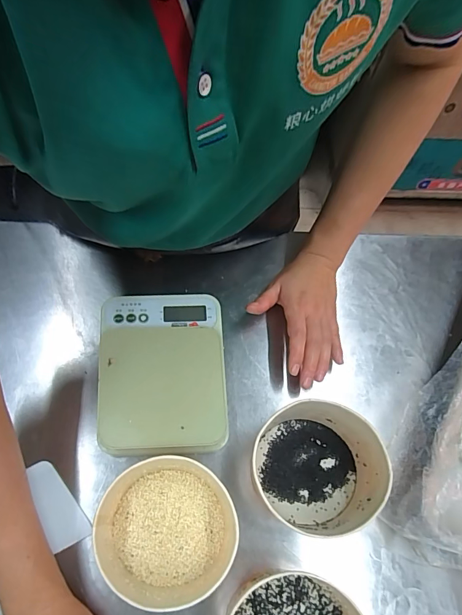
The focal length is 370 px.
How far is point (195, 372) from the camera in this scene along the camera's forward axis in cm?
40.6

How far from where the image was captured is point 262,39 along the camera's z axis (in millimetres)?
236

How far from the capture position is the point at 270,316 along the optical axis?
1.608ft

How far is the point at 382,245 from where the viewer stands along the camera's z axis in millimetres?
562

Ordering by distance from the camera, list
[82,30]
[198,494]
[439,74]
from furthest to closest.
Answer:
1. [439,74]
2. [198,494]
3. [82,30]

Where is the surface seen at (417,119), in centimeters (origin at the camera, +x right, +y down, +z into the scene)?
(17.6, -16.9, 42.7)

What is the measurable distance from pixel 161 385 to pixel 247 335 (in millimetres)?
135

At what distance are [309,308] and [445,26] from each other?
0.784 ft

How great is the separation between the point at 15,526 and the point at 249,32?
38.0 cm

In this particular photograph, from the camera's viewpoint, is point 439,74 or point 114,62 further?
point 439,74

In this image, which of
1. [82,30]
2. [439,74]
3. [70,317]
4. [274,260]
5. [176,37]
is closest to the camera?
[82,30]

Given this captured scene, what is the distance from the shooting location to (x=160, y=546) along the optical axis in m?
0.325

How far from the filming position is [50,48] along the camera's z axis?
19.6 cm

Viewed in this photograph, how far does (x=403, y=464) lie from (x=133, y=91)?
1.250 feet

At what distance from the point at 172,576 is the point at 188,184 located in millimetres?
355

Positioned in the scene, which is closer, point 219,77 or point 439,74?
point 219,77

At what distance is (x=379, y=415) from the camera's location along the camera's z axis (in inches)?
17.47

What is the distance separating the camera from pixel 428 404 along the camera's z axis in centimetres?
37.2

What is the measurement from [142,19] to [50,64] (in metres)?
0.050

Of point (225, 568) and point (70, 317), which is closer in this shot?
point (225, 568)

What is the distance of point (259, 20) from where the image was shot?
0.230 metres

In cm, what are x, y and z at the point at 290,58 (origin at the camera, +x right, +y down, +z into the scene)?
(3.0, -13.0, 24.6)

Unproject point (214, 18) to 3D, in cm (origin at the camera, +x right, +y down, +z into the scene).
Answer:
(-1.0, -13.3, 21.7)
